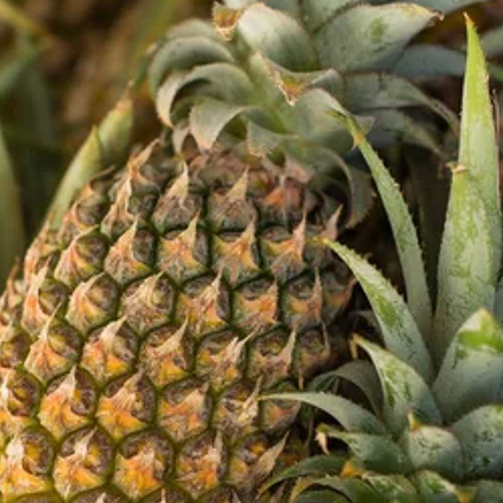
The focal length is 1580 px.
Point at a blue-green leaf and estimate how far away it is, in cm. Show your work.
Location: (469, 213)
Endpoints: (441, 354), (473, 27)
Apparent size = √((473 - 441)² + (354 - 27)²) = 329 px
True size ≈ 9.6 cm
Distance = focal length × true size / apparent size = 1580 × 9.6 / 329 = 46.1 cm
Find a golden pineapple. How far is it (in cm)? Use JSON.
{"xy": [140, 378], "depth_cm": 48.6}
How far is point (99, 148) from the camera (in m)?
0.543
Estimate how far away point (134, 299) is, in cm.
49.1
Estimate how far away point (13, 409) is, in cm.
49.2
